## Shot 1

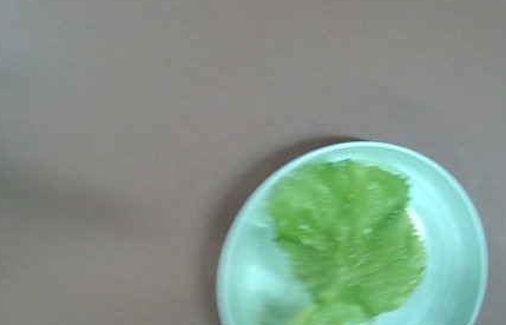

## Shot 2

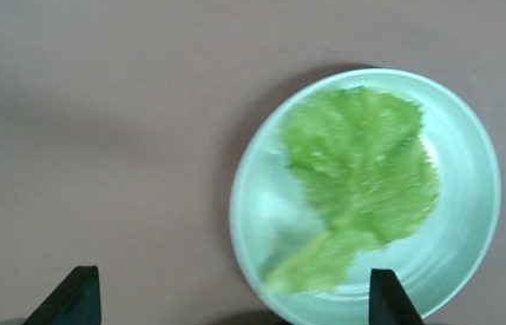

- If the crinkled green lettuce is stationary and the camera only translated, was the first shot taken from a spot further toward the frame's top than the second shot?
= yes
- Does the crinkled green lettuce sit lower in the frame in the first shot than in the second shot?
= yes
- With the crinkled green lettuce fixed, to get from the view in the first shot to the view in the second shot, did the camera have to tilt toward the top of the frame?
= no
